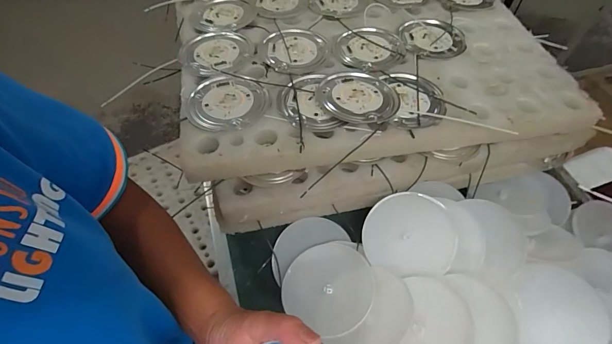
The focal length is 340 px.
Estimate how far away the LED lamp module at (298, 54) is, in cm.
50.6
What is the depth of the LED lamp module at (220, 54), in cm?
50.2
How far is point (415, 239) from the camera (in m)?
0.42
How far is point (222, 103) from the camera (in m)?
0.43
